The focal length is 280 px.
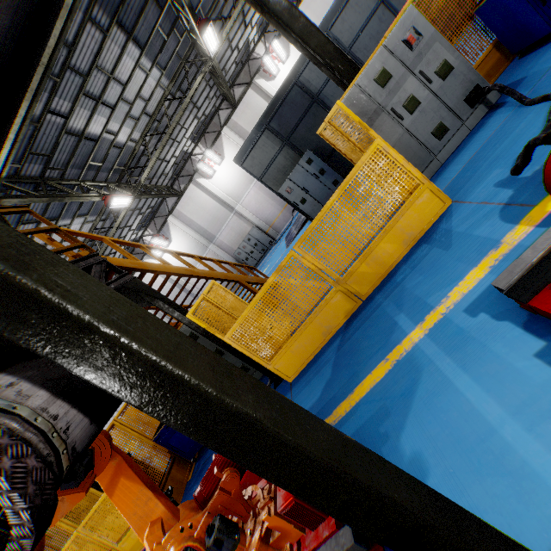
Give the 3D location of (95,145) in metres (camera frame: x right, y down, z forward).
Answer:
(-7.25, -5.21, 11.07)

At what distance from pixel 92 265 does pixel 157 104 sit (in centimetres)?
1192

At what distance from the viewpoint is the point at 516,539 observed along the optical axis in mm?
1551

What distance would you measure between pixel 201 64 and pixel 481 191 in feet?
52.1

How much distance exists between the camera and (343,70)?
20.0 ft

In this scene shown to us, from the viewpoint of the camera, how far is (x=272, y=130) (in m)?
11.6

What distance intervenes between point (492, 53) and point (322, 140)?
6.96 m

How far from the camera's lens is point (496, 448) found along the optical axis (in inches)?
73.9

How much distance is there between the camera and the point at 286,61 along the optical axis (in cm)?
1906

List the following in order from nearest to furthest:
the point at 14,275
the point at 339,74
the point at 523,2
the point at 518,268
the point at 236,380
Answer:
the point at 14,275 → the point at 236,380 → the point at 518,268 → the point at 523,2 → the point at 339,74

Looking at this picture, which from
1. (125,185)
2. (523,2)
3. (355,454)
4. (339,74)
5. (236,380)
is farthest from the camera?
(125,185)

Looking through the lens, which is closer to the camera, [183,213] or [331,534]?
[331,534]

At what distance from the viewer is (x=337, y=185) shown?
11.6 metres

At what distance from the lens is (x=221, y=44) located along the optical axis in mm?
12414

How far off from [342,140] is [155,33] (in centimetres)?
1000

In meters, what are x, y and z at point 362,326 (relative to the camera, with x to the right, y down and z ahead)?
(1.32, 0.77, 4.16)

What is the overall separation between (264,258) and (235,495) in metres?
19.6

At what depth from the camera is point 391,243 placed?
14.2 ft

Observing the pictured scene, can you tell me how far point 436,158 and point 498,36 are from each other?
2375 millimetres

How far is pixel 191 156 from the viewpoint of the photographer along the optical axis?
20875 millimetres

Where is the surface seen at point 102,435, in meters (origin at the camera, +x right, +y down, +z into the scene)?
(-1.48, 1.37, 2.36)

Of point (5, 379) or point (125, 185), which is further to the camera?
point (125, 185)

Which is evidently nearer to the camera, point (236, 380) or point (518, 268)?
point (236, 380)
